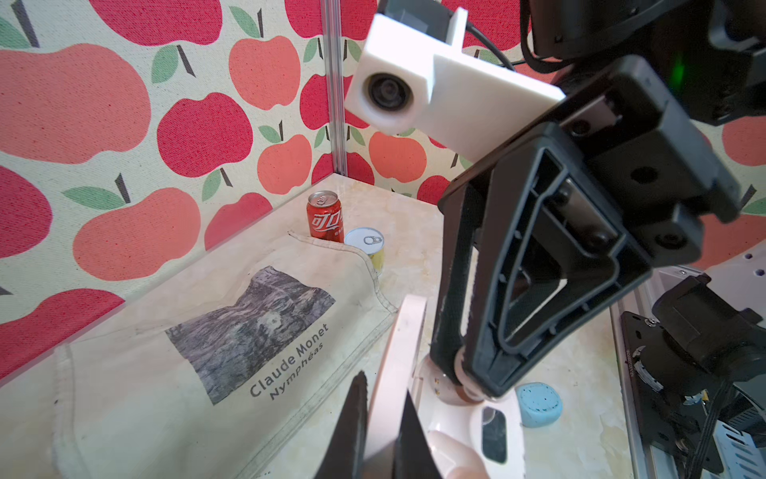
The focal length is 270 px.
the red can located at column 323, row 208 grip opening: 2.4 in
